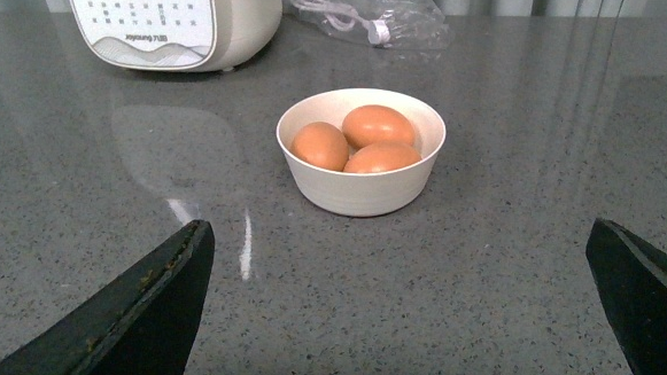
[INFO] TCP to the white bowl seen at (x=359, y=185) along tool axis (cm): 14.7
[INFO] end effector lateral offset to the white bowl seen at (x=359, y=185) (cm; use signs: + is left): 0.5
